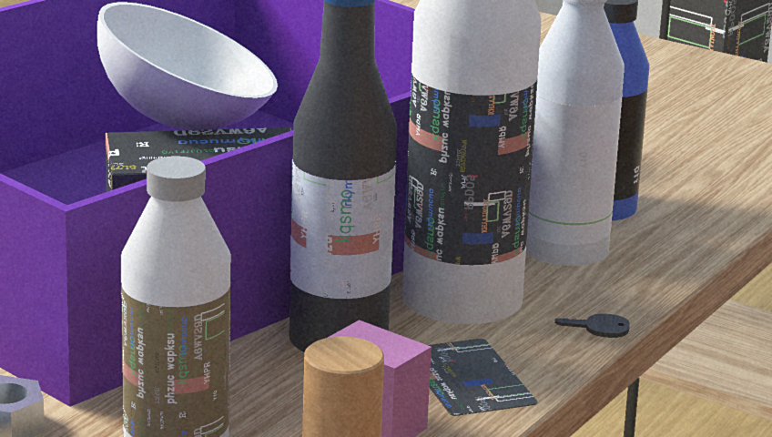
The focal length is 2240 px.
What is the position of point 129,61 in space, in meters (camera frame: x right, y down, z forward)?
(-0.160, -0.098, 1.403)

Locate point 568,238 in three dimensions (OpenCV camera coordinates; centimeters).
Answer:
(11.8, 1.3, 145.3)

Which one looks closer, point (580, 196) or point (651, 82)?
point (580, 196)

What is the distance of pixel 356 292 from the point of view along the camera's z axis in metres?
1.311

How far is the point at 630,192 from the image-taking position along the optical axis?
1.529m

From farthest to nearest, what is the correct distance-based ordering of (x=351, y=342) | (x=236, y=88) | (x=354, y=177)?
(x=236, y=88)
(x=354, y=177)
(x=351, y=342)

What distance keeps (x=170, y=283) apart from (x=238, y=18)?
1.819ft

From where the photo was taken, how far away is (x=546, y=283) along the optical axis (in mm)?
1434

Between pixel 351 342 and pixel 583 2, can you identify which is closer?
pixel 351 342

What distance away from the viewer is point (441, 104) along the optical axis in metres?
1.325

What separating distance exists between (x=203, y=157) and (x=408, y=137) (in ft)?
0.423

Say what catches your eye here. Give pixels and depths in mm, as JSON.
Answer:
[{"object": "bottle", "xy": [176, 310], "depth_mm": 1161}, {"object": "bowl", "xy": [184, 59], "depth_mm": 1507}]

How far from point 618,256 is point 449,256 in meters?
0.164

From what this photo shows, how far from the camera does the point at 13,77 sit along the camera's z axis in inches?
60.75

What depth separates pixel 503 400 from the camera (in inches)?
50.64

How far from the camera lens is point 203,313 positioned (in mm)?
1167

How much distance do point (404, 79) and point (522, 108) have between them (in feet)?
0.821

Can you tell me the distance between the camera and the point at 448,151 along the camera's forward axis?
1.334 metres
